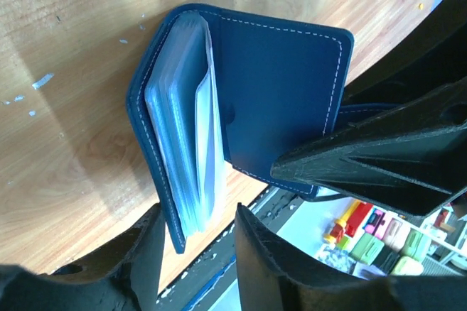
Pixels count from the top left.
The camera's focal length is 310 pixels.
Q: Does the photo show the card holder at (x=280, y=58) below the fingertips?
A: No.
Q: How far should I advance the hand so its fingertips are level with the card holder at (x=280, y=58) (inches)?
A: 1.8
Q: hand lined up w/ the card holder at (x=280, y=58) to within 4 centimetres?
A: No.
